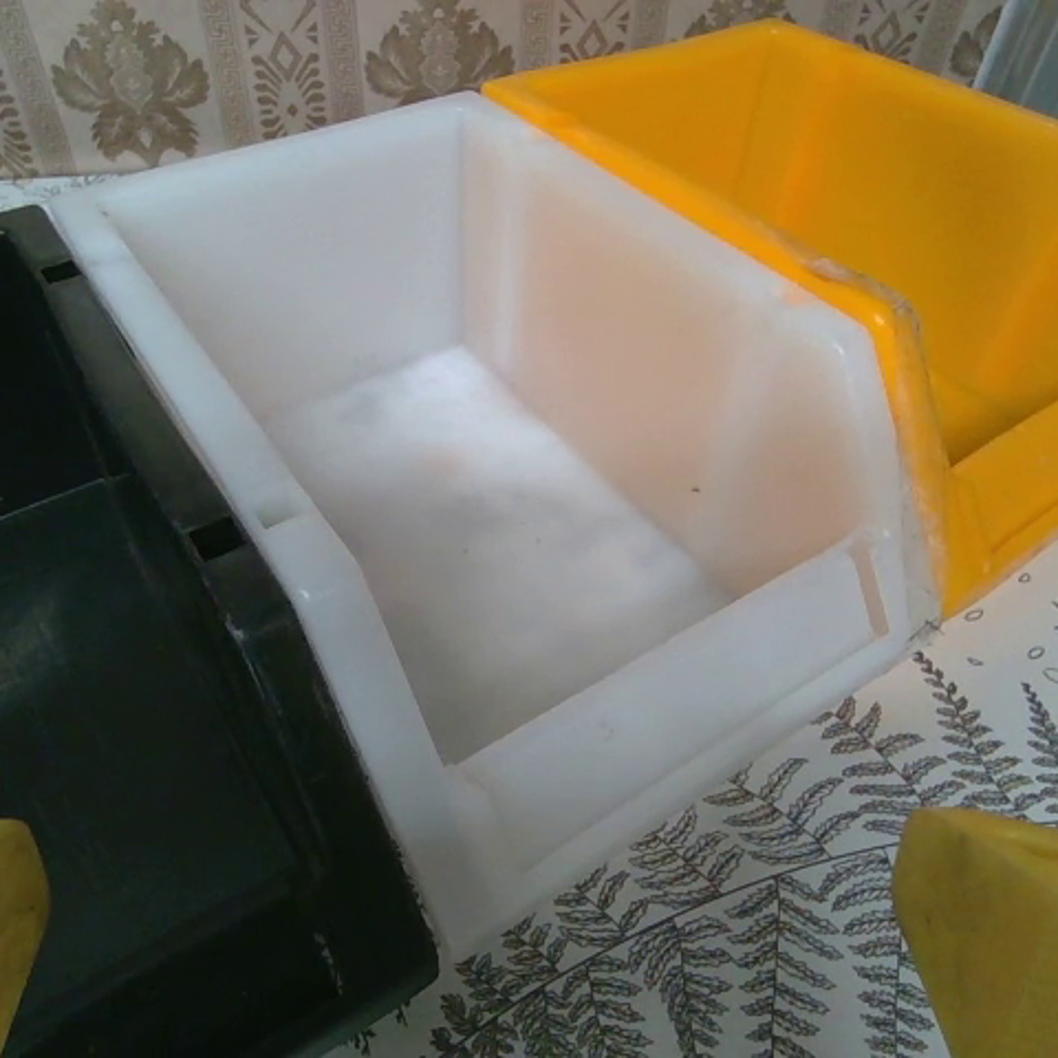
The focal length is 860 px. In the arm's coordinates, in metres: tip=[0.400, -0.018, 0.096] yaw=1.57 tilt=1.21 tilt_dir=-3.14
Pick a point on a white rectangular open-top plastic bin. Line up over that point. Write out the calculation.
White rectangular open-top plastic bin: pixel (558, 468)
Going straight down, the gripper lands at: (474, 1051)
Gap right in the image ≈ 0.028 m
Gap up in the image ≈ 0.149 m
Image right, in the arm's axes = (cos(yaw), sin(yaw)) = (cos(1.57), sin(1.57)) = (0.001, 1.000)
Image up, in the arm's axes = (-sin(yaw), cos(yaw)) = (-1.000, 0.001)
Move = gap right · image right + gap up · image up = 0.028 · (0.001, 1.000) + 0.149 · (-1.000, 0.001) = (-0.149, 0.028) m
Target = tip + move = (0.400, -0.018) + (-0.149, 0.028) = (0.251, 0.010) m
Length of the move = √((-0.149)² + 0.028²) = 0.152 m
Lined up before moving (within 0.02 m)? 0.152 ≥ 0.02, so no
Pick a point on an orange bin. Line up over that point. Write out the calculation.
Orange bin: pixel (979, 230)
Going straight down, the gripper lands at: (474, 1051)
Gap right in the image ≈ 0.152 m
Gap up in the image ≈ 0.195 m
Image right, in the arm's axes = (cos(yaw), sin(yaw)) = (cos(1.57), sin(1.57)) = (0.001, 1.000)
Image up, in the arm's axes = (-sin(yaw), cos(yaw)) = (-1.000, 0.001)
Move = gap right · image right + gap up · image up = 0.152 · (0.001, 1.000) + 0.195 · (-1.000, 0.001) = (-0.195, 0.152) m
Target = tip + move = (0.400, -0.018) + (-0.195, 0.152) = (0.205, 0.134) m
Length of the move = √((-0.195)² + 0.152²) = 0.247 m
Lined up before moving (within 0.02 m)? 0.247 ≥ 0.02, so no
